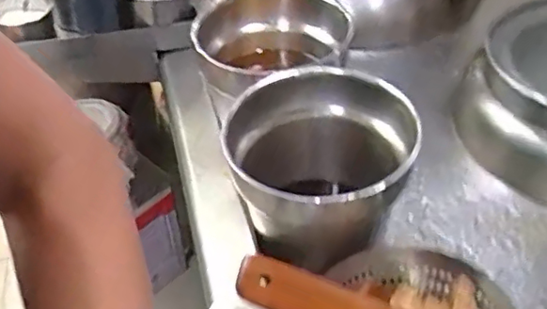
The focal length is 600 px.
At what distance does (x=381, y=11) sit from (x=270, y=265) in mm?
904

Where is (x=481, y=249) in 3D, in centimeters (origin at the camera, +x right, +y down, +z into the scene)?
(29.5, 13.5, 88.2)

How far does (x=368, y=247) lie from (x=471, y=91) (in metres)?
0.35

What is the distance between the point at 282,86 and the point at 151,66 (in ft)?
1.47

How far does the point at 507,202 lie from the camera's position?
0.93m

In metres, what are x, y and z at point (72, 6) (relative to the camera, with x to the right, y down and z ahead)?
(-0.383, -0.283, 1.115)

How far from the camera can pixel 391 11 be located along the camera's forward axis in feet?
4.16

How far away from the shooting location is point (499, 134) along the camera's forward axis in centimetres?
93.7

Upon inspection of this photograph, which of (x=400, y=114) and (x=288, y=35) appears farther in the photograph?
(x=288, y=35)

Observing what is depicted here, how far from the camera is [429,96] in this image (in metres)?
1.08

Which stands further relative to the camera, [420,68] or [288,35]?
[420,68]

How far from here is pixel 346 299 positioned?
47.7cm

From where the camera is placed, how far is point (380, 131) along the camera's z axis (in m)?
0.81

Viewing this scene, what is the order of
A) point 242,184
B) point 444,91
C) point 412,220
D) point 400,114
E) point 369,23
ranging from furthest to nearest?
point 369,23 > point 444,91 > point 412,220 > point 400,114 > point 242,184

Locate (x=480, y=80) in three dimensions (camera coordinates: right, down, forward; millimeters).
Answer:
(319, -114, 963)

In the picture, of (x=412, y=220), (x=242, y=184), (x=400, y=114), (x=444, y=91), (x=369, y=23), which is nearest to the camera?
(x=242, y=184)

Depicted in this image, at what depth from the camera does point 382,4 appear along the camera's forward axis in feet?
4.11

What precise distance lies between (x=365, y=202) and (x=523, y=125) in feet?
1.03

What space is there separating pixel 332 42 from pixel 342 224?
34.9 cm

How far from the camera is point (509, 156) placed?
945mm

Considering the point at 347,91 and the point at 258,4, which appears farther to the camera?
the point at 258,4

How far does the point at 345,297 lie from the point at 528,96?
534 mm

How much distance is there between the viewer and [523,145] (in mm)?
918
